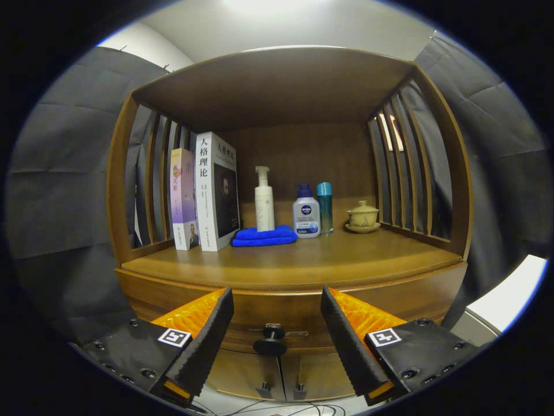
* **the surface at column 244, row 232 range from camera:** 39 cm
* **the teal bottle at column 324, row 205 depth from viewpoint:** 43 cm
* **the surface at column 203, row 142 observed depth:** 34 cm
